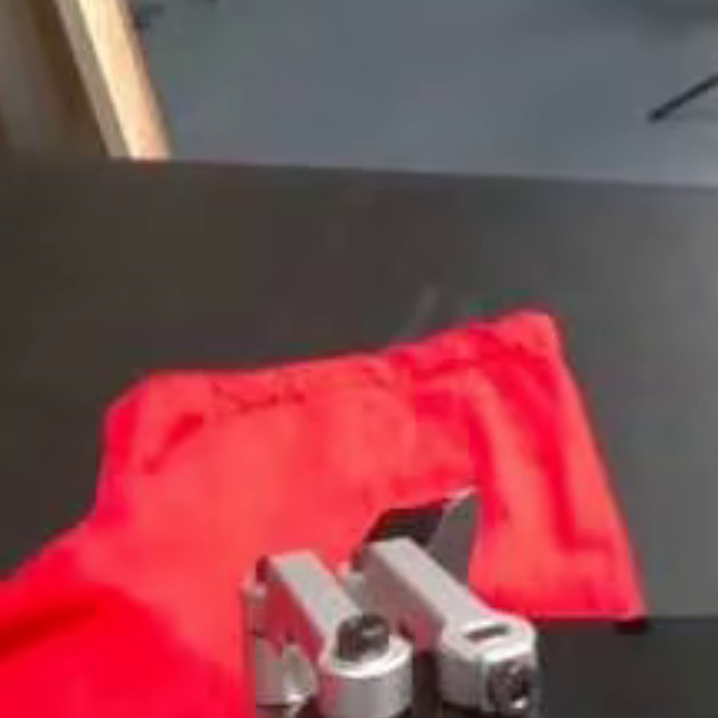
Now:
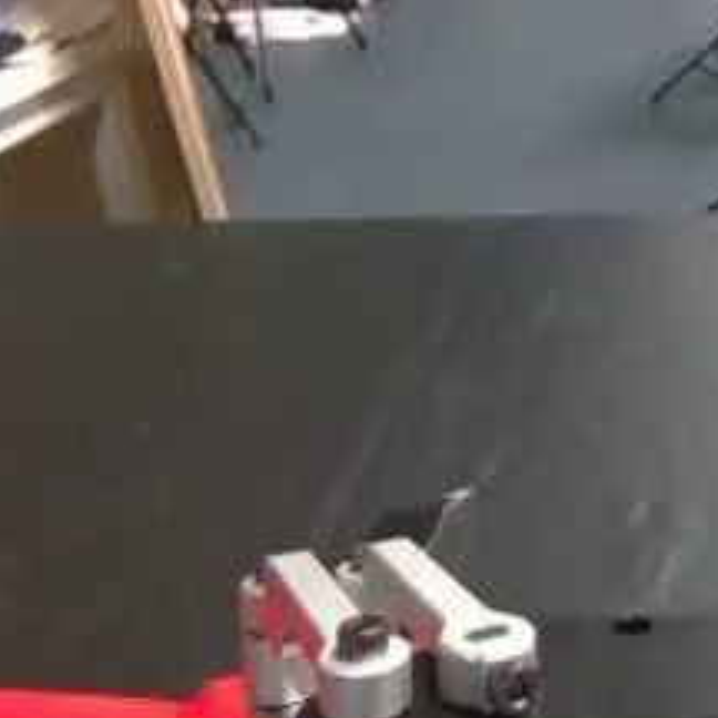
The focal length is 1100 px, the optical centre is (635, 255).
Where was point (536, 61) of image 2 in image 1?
out of view
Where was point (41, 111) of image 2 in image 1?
out of view
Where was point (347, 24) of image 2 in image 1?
out of view
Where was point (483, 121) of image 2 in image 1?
out of view
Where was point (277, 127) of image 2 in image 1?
out of view
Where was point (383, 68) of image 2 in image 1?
out of view
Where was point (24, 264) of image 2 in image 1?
out of view
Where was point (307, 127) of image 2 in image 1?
out of view
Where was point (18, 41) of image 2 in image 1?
out of view
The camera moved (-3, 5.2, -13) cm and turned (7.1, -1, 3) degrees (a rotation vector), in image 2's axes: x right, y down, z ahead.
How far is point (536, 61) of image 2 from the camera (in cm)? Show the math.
Same point in image 1: out of view, so can't triangulate
Estimated depth ≈ 402.0 cm
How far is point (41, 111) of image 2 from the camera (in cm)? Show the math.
Same point in image 1: out of view, so can't triangulate
Estimated depth ≈ 108.6 cm
